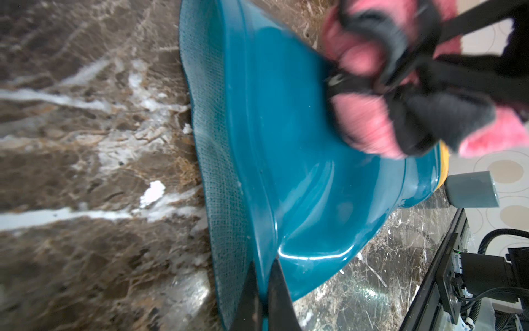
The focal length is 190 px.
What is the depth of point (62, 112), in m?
0.073
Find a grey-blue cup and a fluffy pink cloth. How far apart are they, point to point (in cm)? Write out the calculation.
Grey-blue cup: at (471, 189), depth: about 41.3 cm
Fluffy pink cloth: at (362, 117), depth: about 12.7 cm
Offset in the image plane: about 40.8 cm
Depth offset = 41.3 - 12.7 = 28.6 cm
Total distance = sqrt(offset in the image plane^2 + depth offset^2) = sqrt(40.8^2 + 28.6^2) = 49.8 cm
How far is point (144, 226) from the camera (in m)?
0.082
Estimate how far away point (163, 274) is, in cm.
8.3
